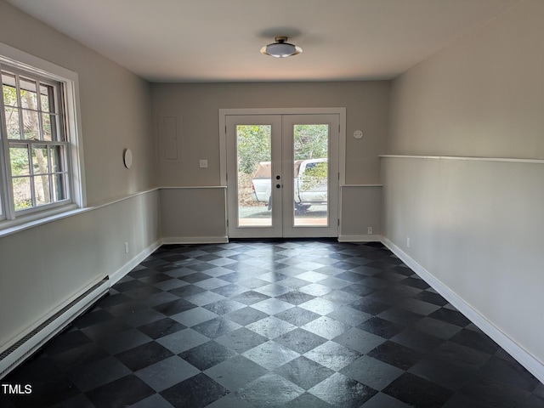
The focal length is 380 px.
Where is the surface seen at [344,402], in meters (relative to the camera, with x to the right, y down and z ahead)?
(0.39, 1.07, 2.07)

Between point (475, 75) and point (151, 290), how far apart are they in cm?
343

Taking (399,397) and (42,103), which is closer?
(399,397)

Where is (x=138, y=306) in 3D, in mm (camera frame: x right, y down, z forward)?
(-1169, 895, 3355)

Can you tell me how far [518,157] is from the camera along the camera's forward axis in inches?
99.5

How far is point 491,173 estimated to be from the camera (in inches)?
109

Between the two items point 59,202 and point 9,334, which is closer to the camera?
point 9,334

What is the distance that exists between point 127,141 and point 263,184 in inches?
78.4

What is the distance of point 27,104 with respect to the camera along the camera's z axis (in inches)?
113

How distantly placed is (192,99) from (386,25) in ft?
10.4

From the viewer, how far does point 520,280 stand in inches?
96.9

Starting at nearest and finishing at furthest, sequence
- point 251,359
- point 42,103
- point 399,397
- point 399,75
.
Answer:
1. point 399,397
2. point 251,359
3. point 42,103
4. point 399,75

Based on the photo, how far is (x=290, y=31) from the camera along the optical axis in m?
3.16

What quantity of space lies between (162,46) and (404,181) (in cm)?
304

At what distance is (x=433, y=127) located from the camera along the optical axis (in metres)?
3.87

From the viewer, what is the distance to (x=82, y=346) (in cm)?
267

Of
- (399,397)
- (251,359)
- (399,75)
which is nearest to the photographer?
(399,397)

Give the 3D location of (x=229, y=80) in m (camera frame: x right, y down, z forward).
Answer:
(-0.58, -1.68, 5.23)

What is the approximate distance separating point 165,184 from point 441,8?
4187 millimetres

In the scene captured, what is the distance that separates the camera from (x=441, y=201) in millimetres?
3580

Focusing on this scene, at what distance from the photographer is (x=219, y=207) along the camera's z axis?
566 centimetres

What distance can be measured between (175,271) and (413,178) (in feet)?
9.40

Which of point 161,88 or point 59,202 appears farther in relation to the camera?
point 161,88
